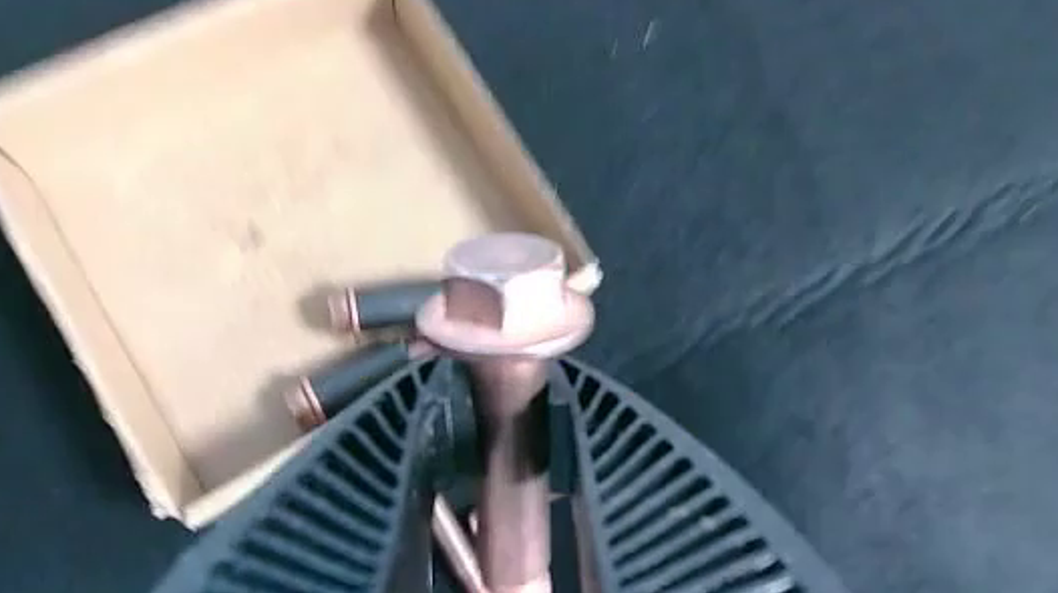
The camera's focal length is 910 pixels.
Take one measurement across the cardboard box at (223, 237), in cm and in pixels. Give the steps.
Physical size ≈ 16.9 cm
Edges: (59, 325), (489, 96)
Size in the image = √((489 − 59)² + (325 − 96)²) = 487 px
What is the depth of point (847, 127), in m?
0.410
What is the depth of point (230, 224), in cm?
34.6
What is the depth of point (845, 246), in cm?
39.0
